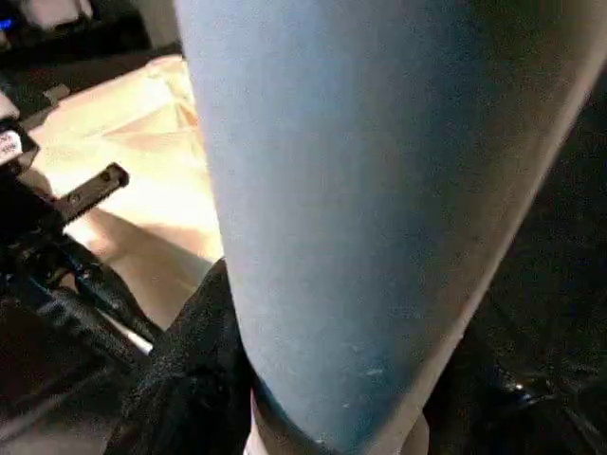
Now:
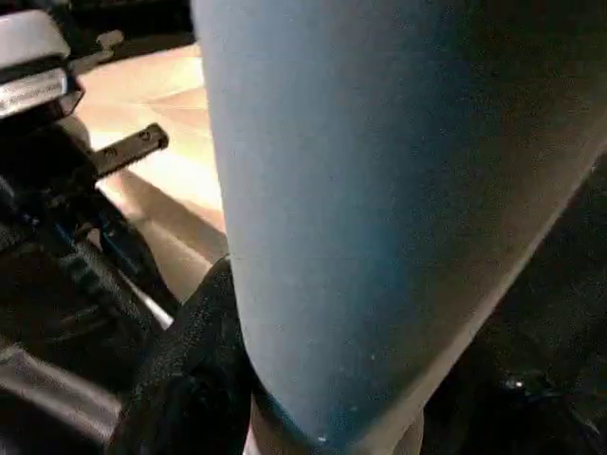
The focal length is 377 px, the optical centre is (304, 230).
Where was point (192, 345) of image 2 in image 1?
on the gripper
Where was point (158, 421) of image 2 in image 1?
on the gripper
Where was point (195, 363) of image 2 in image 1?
on the gripper
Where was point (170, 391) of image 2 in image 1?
on the gripper
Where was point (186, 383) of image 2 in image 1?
on the gripper
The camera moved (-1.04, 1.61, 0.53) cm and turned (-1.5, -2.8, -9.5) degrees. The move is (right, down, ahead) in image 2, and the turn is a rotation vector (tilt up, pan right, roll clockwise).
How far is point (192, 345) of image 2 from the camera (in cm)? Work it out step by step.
Same point in image 1: it moves with the camera, so can't triangulate
Depth: about 7.0 cm
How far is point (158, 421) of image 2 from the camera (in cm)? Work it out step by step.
Same point in image 1: it moves with the camera, so can't triangulate
Depth: about 5.7 cm
